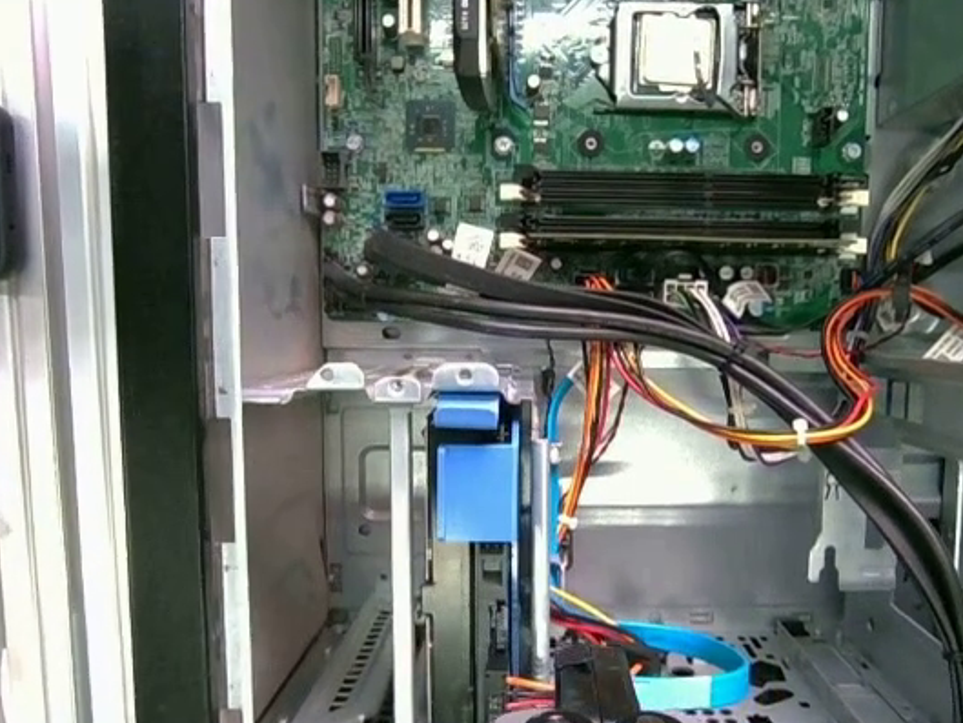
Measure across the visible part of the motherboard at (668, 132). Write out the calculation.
Actual size ≈ 24.5 cm
Edges: (320, 127), (864, 135)
Apparent size = √((864 − 320)² + (135 − 127)²) = 544 px
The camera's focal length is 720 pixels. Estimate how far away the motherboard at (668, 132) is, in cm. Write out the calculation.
Depth = focal length × actual size ÷ apparent size = 720 × 24.5 ÷ 544 = 32.4 cm
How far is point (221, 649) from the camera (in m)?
0.182
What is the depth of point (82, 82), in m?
0.331
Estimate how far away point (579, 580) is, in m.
0.358
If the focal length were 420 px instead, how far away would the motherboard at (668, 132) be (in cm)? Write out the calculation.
Depth = focal length × actual size ÷ apparent size = 420 × 24.5 ÷ 544 = 18.9 cm
